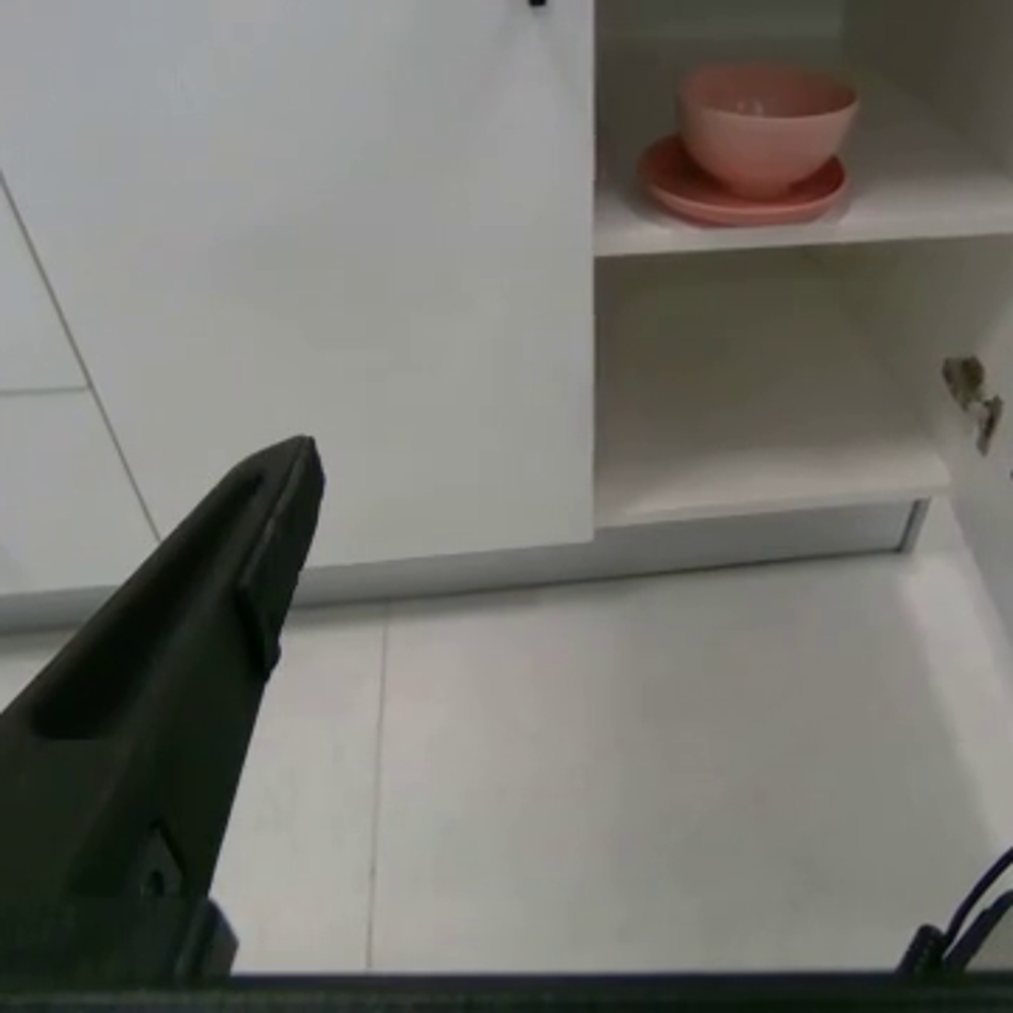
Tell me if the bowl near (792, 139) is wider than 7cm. yes
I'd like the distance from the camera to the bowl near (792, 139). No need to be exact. 67cm
